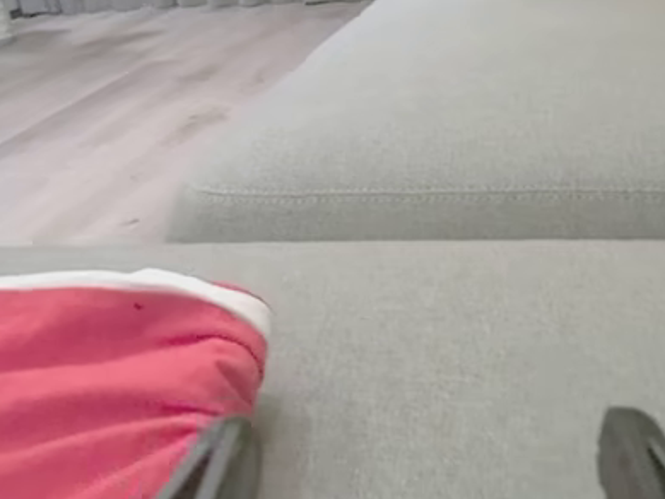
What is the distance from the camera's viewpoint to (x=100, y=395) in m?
0.238

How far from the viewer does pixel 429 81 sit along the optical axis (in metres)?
0.822

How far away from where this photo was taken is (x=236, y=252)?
47.5 cm

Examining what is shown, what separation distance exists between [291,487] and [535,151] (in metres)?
0.459

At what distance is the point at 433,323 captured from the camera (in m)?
0.350

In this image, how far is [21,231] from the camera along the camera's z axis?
1657 millimetres

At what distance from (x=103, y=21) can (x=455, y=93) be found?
11.493 feet

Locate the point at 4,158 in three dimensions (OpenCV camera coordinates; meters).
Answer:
(-0.763, -0.205, 2.103)

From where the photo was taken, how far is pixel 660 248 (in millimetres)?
415

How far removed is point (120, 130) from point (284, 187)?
1652mm

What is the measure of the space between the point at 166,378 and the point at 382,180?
1.452 ft

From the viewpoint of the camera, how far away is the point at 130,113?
7.894 feet

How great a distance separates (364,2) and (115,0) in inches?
45.70

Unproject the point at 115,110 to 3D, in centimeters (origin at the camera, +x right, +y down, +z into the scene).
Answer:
(-58.9, -37.2, 245.7)

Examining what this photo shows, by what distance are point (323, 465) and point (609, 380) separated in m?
0.110

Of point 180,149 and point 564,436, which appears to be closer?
point 564,436

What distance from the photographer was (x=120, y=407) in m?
0.238

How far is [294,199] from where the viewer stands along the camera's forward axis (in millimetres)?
679

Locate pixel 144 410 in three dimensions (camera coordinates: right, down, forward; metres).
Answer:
(-0.053, 0.046, 0.239)
